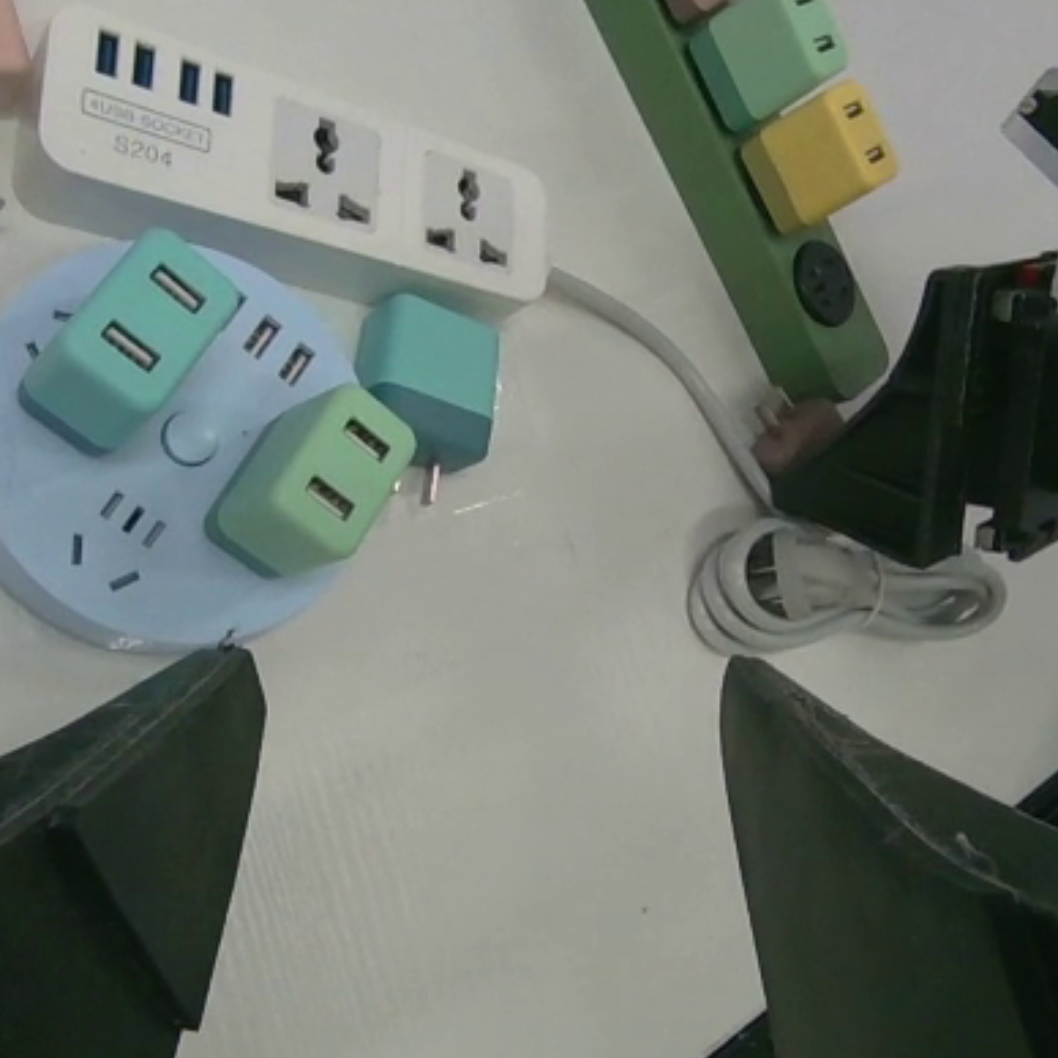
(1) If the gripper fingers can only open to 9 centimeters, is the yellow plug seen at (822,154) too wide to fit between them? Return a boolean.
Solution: false
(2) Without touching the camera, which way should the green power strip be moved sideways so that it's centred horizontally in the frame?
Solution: left
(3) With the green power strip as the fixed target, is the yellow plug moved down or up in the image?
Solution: down
